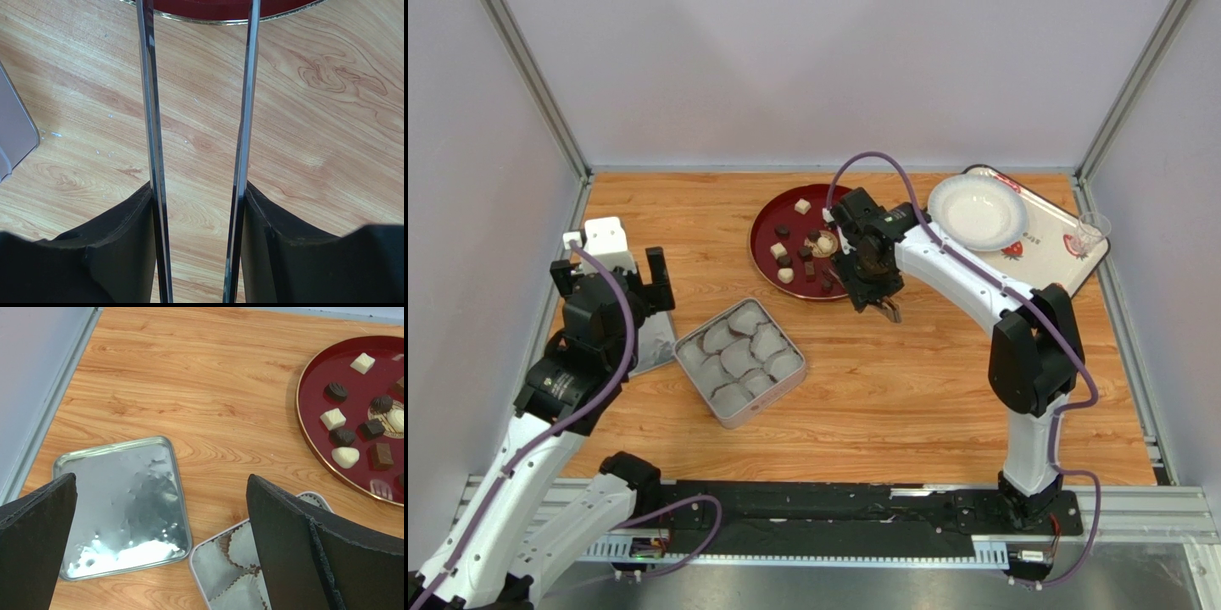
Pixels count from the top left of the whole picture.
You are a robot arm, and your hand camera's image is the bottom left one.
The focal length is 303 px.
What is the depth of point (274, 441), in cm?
46.7
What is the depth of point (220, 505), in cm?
42.9
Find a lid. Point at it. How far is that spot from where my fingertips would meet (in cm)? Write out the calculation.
Where the fingertips would meet: at (161, 484), depth ≈ 14.9 cm
Lid: at (123, 508), depth ≈ 43.4 cm
Ahead = object depth − fingertip depth = 43.4 − 14.9 = 28.5 cm
Right of the fingertips ≈ -5.6 cm
Down from the fingertips ≈ 7.2 cm
Total distance = √(ahead² + right² + down²) = √(28.5² + (-5.6)² + 7.2²) = 29.9 cm
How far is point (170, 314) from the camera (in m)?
0.61
